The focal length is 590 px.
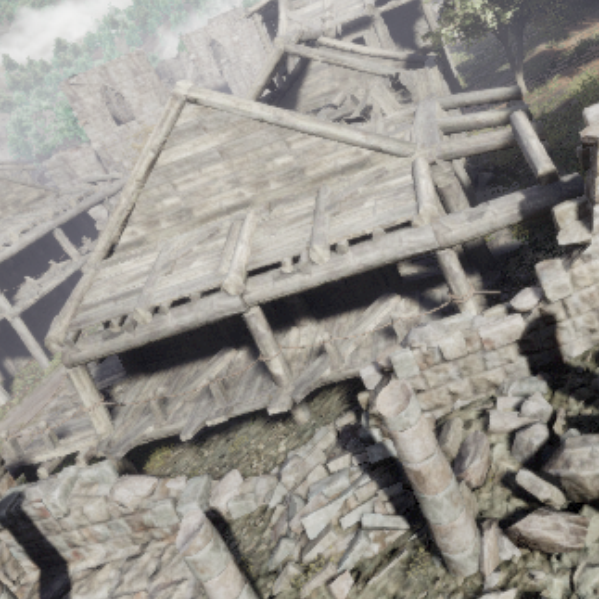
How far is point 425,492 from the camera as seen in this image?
749 cm

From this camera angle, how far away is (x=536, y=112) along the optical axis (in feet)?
63.2

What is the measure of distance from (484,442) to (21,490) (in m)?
9.30

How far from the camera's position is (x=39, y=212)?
2992 centimetres

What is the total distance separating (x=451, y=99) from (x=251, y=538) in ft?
39.7

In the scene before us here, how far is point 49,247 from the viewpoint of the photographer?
3228 cm

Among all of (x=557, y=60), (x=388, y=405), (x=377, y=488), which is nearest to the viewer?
(x=388, y=405)

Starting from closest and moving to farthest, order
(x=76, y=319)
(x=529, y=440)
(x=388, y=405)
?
(x=388, y=405), (x=529, y=440), (x=76, y=319)

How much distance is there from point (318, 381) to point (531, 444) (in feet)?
17.0

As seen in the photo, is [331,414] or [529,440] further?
[331,414]

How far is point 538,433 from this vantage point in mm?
8369

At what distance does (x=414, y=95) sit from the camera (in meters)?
17.4

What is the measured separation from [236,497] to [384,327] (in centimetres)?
426

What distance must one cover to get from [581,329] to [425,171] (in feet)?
15.4

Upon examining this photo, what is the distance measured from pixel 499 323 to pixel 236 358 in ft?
24.7

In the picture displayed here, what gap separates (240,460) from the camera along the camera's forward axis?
45.4ft

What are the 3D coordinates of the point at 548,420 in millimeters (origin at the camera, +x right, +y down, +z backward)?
(3825, 1814, -8941)

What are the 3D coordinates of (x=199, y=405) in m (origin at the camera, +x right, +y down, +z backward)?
(-2.11, 2.24, -14.12)

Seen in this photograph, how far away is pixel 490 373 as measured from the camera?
978 centimetres

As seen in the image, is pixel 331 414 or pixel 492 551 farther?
pixel 331 414

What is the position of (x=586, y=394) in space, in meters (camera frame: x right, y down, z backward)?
(4.39, 1.42, -8.76)

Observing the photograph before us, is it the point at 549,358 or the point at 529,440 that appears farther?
the point at 549,358

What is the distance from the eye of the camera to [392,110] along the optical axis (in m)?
17.4
